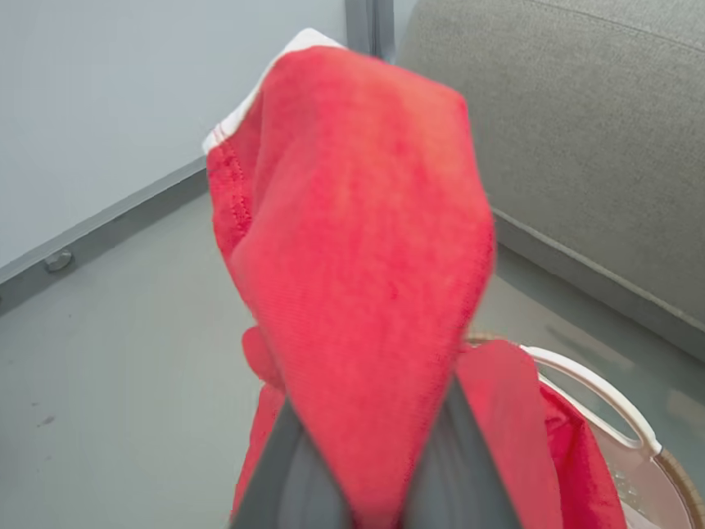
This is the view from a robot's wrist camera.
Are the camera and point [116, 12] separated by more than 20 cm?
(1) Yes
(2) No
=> (1) Yes
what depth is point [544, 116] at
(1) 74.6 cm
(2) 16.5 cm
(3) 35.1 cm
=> (3) 35.1 cm
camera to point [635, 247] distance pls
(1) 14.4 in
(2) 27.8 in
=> (1) 14.4 in
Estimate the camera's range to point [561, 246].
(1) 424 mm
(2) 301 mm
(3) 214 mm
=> (1) 424 mm
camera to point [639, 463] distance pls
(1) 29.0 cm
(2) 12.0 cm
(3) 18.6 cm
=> (1) 29.0 cm
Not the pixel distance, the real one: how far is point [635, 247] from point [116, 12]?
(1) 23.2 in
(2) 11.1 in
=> (1) 23.2 in
